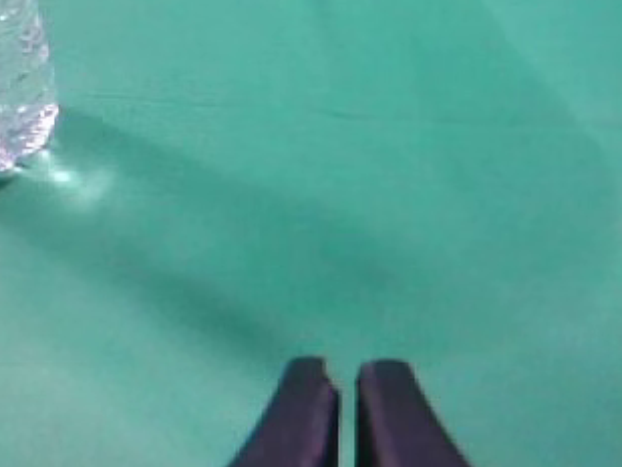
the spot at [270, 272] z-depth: 31 centimetres
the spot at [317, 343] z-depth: 29 centimetres
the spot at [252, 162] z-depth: 35 centimetres
